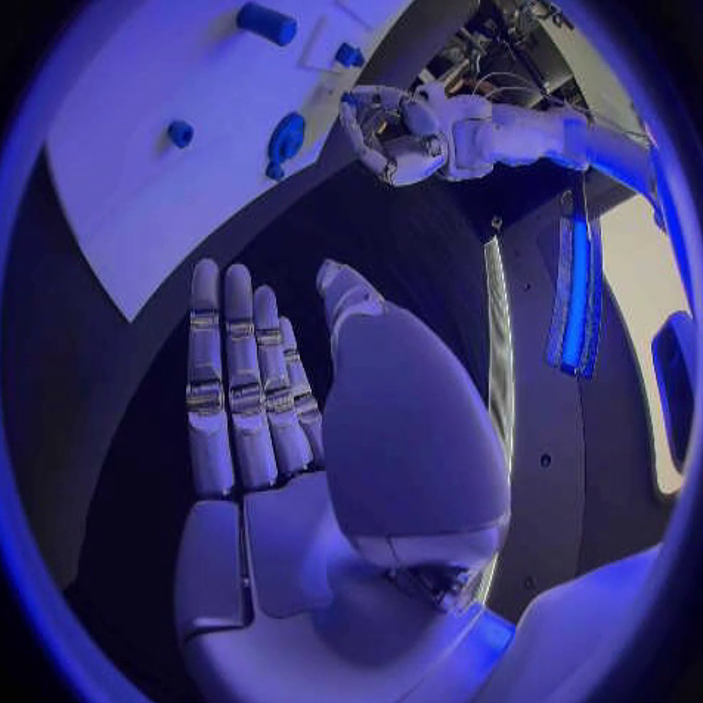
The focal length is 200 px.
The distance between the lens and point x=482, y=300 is 6.8 feet.
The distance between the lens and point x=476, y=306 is 6.3 feet.
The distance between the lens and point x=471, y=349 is 5.5 feet.
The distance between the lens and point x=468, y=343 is 5.4 feet.
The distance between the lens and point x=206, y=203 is 0.5 feet.
